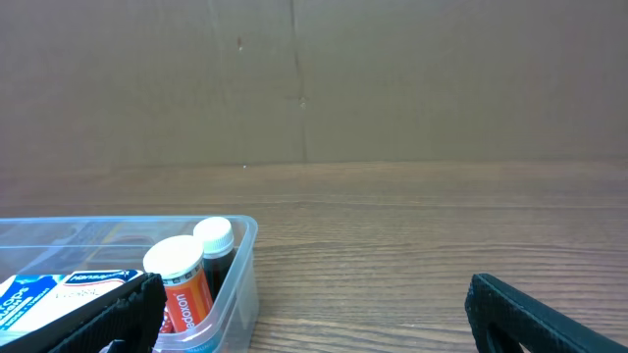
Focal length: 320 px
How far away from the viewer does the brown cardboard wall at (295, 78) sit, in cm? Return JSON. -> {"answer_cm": 57.3}
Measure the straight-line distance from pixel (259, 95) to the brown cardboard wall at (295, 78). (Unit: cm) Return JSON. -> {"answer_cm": 7.7}
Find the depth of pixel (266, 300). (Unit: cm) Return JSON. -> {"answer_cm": 33.2}
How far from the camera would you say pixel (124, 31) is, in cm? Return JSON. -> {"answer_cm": 57.4}
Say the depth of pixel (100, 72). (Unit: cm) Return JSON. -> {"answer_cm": 61.4}
